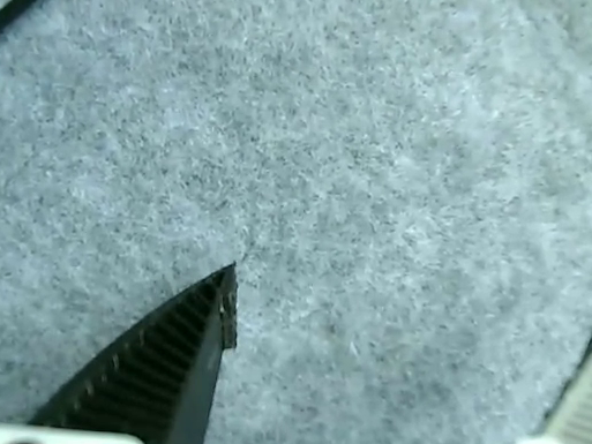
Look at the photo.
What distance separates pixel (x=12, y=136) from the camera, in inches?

4.5

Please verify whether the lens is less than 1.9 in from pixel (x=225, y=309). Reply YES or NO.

NO

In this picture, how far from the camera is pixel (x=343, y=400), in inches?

5.2

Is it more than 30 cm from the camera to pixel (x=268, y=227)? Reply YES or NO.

NO

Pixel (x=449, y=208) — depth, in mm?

130

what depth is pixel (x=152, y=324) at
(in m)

0.103

